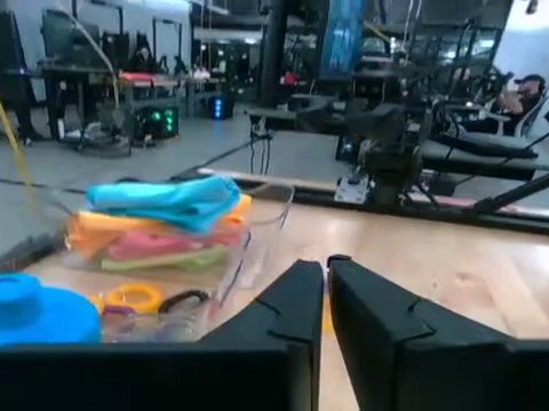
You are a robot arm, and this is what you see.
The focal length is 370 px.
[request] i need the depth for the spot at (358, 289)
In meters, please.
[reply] About 0.078 meters from the camera.
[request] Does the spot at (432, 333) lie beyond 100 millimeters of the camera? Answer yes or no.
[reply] No
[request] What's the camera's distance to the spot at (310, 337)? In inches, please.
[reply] It's 2.4 inches away.
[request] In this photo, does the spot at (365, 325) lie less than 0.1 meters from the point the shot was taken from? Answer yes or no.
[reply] Yes
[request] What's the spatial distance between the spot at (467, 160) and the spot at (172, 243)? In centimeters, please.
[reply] I'd say 66.6 centimeters.
